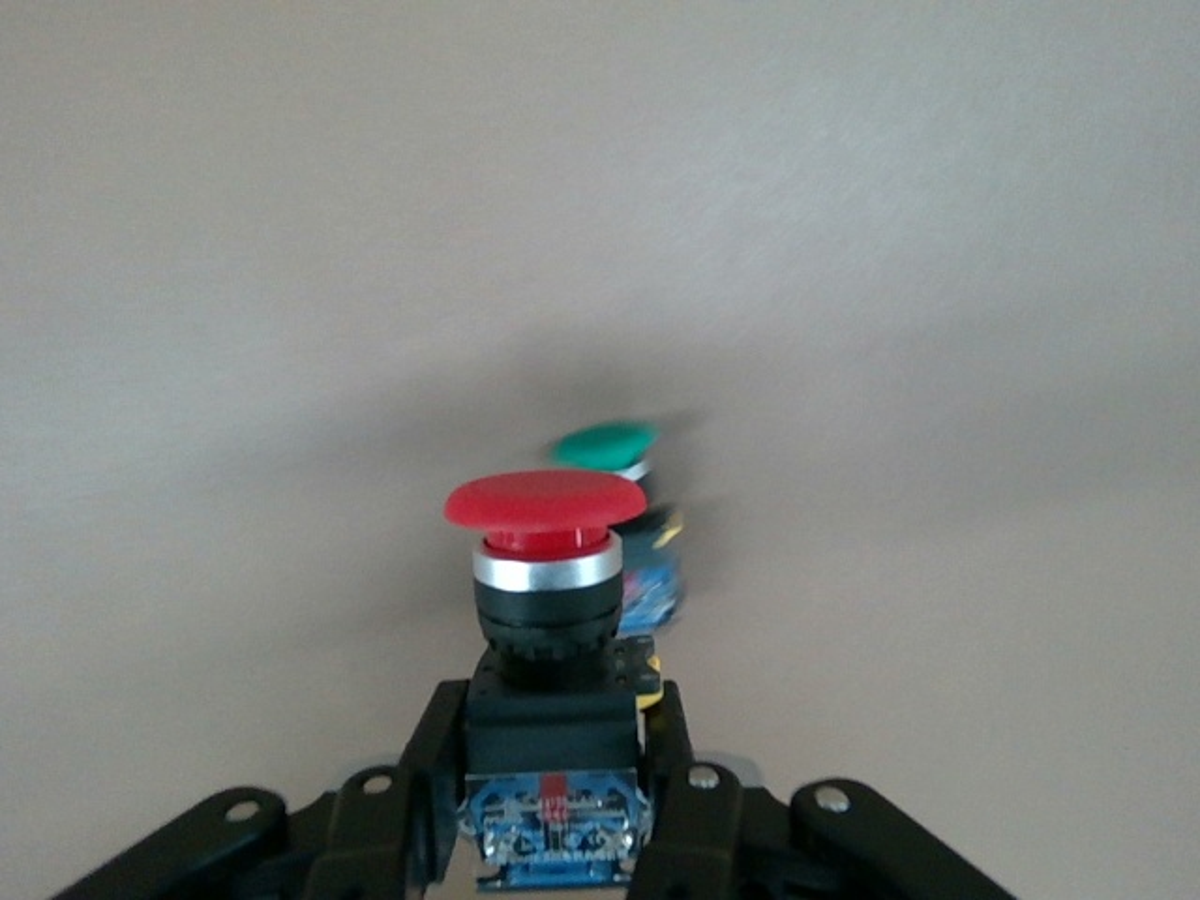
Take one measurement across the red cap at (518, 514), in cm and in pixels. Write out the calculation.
Real size ≈ 3.9 cm
Opposite edges: (445, 514), (638, 514)
Size in the image = 638 - 445 = 193 px
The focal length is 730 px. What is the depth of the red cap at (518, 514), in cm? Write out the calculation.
Depth = focal length × real size / size in the image = 730 × 3.9 / 193 = 14.8 cm
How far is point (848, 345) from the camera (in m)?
0.281
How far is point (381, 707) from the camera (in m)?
0.335
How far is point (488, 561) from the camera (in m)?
0.141
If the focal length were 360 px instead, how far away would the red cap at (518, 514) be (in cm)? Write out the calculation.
Depth = focal length × real size / size in the image = 360 × 3.9 / 193 = 7.3 cm
